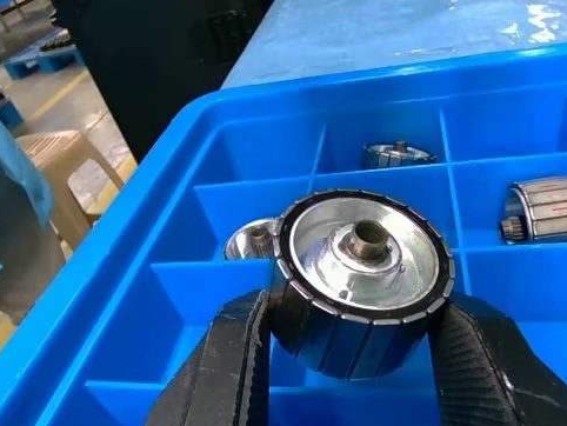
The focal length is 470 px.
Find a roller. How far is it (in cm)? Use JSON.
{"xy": [360, 281], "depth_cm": 8.6}
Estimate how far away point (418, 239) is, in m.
0.099
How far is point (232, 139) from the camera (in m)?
0.213
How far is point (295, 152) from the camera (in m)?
0.211
